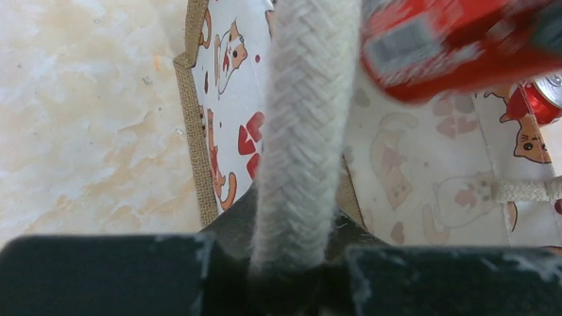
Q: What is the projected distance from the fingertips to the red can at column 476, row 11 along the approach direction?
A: 0.012 meters
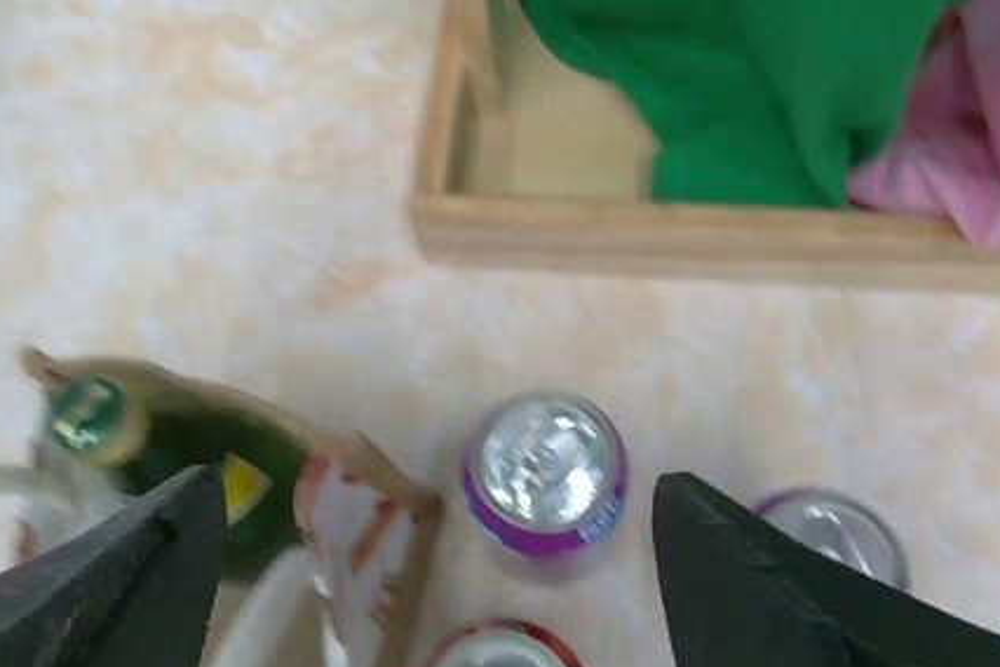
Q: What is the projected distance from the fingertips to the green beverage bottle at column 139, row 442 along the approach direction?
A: 0.094 meters
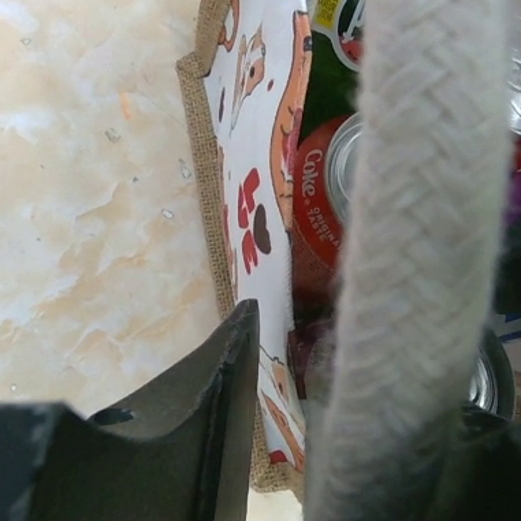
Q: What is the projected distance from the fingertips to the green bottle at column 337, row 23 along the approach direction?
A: 0.093 meters
